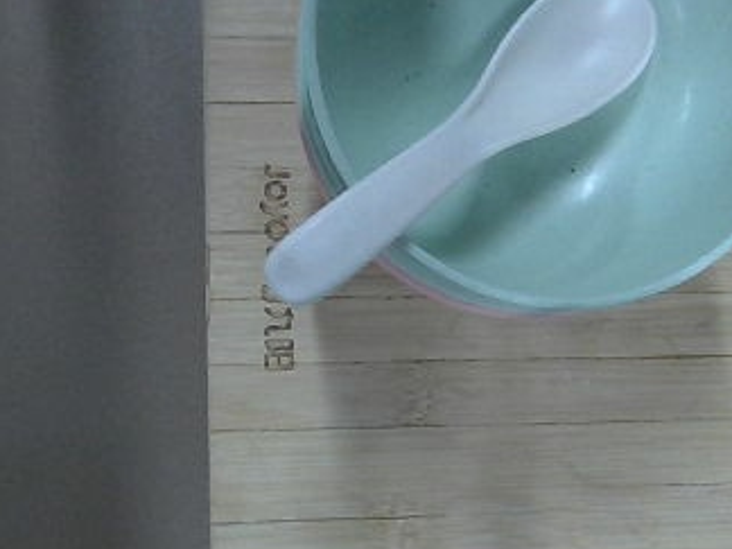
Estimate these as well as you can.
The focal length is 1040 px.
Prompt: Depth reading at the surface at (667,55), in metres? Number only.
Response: 0.309

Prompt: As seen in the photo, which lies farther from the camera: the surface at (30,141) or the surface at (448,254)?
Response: surface at (30,141)

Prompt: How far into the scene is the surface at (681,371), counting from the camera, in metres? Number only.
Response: 0.363

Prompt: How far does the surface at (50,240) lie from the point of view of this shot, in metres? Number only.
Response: 0.365

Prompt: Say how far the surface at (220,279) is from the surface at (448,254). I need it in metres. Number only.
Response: 0.102

